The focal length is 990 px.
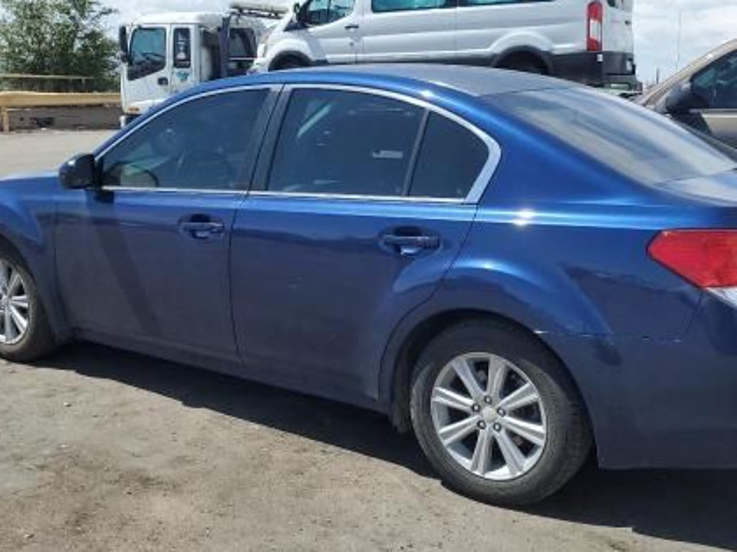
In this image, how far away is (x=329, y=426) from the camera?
4544 millimetres

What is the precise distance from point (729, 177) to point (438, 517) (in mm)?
1715

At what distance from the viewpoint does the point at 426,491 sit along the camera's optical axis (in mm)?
3841

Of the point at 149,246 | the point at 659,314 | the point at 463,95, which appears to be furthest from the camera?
the point at 149,246

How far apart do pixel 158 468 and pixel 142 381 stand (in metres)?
1.17

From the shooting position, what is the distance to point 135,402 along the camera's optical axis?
4849 millimetres

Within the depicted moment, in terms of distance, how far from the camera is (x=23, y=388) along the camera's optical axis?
5.05 m

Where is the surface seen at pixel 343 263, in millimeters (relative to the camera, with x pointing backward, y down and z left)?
(-3898, -48, 96)

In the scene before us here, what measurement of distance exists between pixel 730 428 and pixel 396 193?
1508 mm

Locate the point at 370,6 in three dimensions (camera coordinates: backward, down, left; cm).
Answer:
(-1544, -421, -3)

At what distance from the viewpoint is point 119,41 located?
69.0 feet

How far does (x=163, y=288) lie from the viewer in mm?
4572

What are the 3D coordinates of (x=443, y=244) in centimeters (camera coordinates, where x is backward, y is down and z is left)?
(-363, -12, -28)

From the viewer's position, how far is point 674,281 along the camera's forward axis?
3.18 meters

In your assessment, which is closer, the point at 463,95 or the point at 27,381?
the point at 463,95

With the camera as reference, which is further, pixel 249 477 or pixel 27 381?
pixel 27 381

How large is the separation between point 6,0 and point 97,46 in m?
3.60

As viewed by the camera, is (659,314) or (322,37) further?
(322,37)

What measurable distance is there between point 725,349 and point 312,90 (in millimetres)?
2065

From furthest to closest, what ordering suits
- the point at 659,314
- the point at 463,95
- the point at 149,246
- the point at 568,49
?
1. the point at 568,49
2. the point at 149,246
3. the point at 463,95
4. the point at 659,314

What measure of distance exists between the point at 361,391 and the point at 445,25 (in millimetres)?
11699

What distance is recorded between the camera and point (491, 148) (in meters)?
3.66

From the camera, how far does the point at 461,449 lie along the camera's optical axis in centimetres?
375
